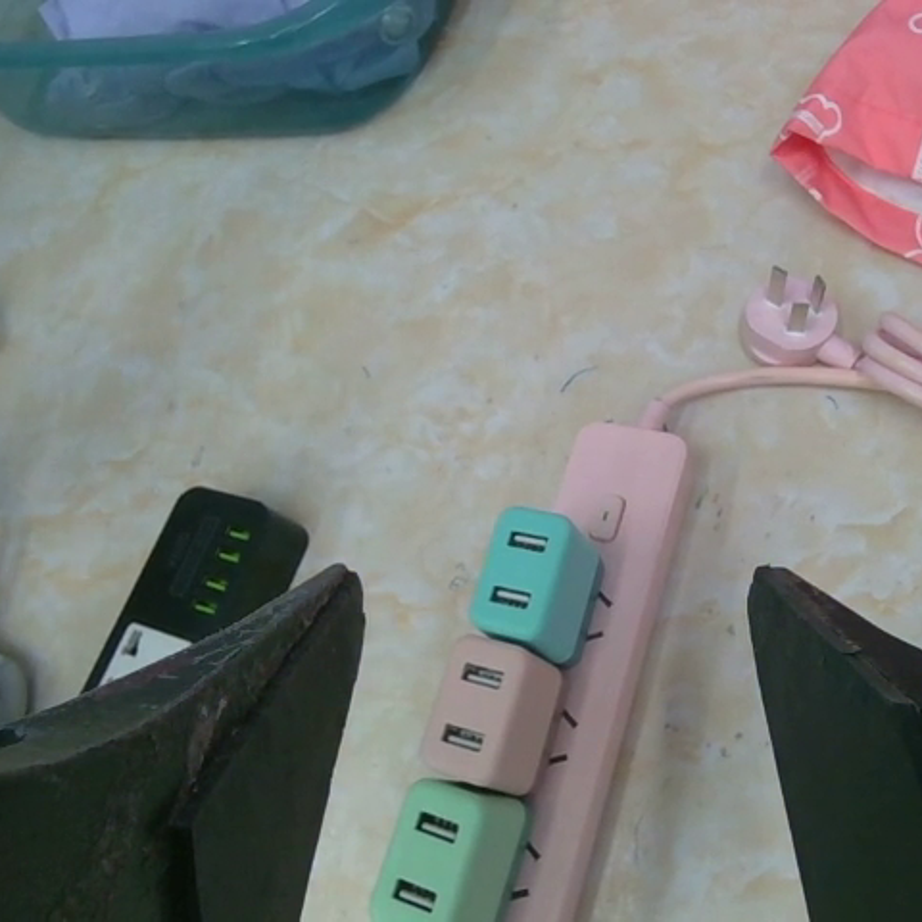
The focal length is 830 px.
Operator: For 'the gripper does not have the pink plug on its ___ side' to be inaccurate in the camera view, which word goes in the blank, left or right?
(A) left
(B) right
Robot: B
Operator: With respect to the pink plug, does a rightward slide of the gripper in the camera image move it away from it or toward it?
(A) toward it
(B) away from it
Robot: A
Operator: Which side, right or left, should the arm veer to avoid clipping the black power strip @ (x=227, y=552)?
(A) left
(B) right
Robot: B
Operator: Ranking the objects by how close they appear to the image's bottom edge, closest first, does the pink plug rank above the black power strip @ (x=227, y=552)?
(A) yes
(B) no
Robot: B
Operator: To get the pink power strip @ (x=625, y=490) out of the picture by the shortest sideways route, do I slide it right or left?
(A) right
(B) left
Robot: A
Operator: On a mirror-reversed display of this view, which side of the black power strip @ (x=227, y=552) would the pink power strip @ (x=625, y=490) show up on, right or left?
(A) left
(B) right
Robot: A
